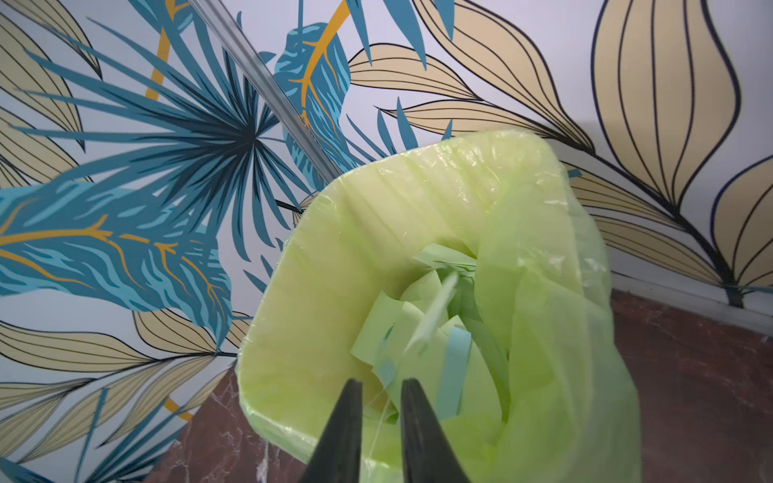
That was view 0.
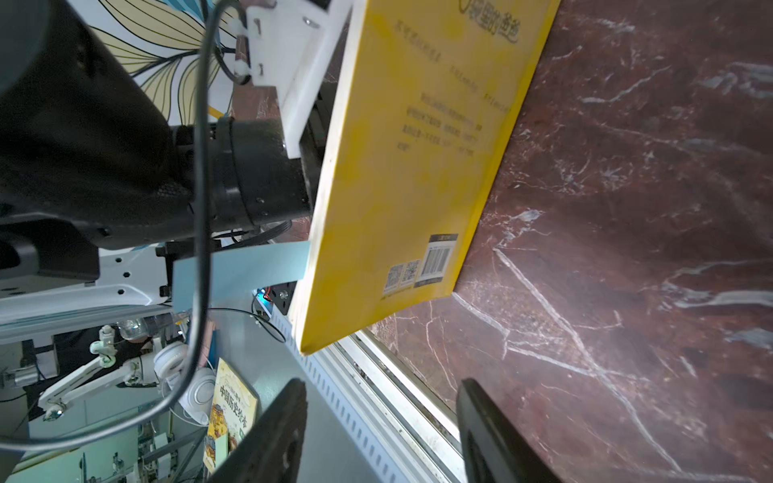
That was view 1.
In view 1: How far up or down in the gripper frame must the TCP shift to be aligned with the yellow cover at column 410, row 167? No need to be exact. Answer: Up 6 cm
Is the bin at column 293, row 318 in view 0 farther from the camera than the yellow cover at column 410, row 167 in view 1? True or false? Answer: True
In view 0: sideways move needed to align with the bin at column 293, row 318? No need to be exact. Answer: Left 7 cm
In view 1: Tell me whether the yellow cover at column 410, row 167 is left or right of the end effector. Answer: Right
